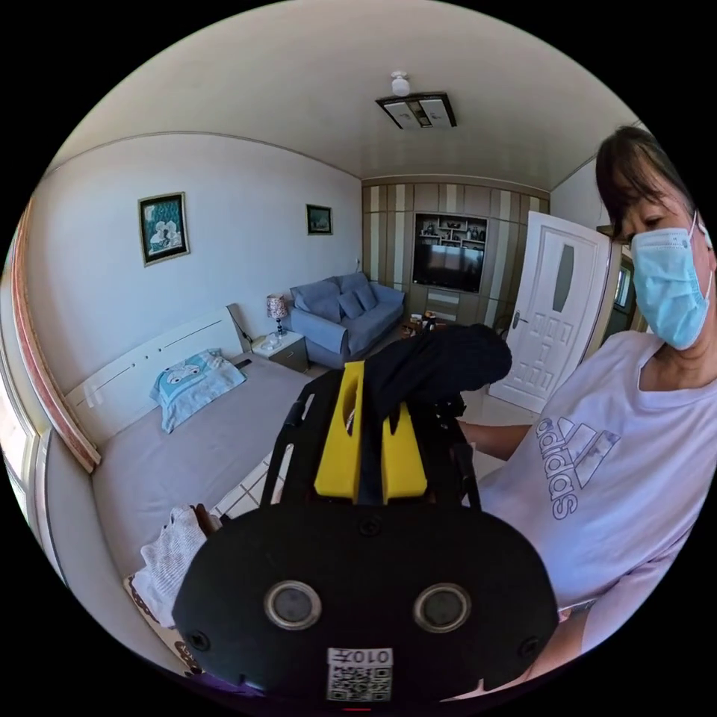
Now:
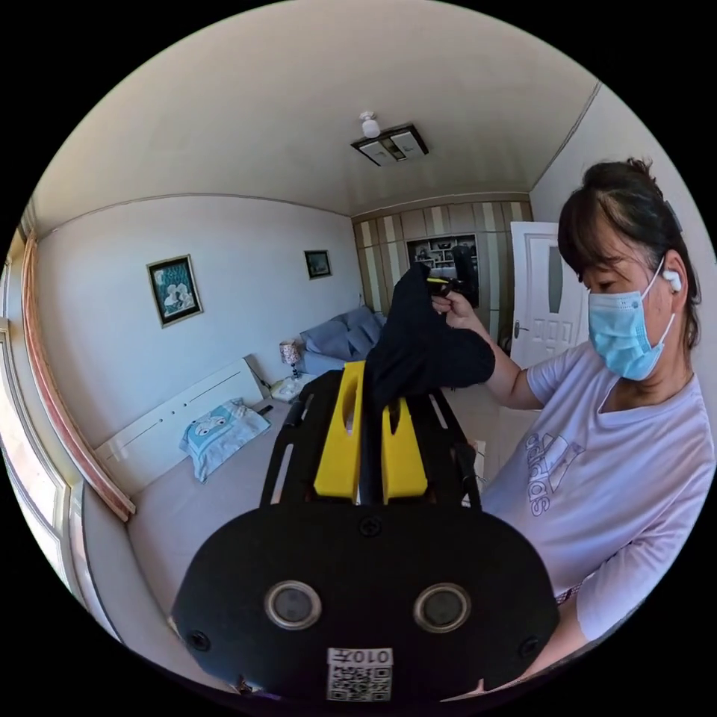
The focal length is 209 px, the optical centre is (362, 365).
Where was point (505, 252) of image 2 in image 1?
[515, 243]
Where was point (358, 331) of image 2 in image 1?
[351, 297]
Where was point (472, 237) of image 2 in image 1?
[484, 222]
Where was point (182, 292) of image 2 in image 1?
[171, 230]
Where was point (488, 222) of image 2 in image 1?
[504, 210]
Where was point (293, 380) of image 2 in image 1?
[276, 336]
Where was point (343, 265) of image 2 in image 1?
[345, 226]
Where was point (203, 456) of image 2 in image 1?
[172, 406]
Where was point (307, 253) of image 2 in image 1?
[309, 207]
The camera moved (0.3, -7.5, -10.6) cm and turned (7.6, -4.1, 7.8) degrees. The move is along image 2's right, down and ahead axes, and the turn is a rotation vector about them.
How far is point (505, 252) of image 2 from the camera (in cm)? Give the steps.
Match in image 1: (515, 243)
Lens distortion: too large to triangulate
Depth ≈ 249.6 cm
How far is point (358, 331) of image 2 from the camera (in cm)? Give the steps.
Match in image 1: (351, 297)
Lens distortion: small
With the camera's turn undone = (351, 297) rotated by (-7.6, 4.1, -7.8) degrees = (359, 328)
Disparity in y = 328 - 331 = -3 px, too small to triangulate
Depth ≈ 336.0 cm
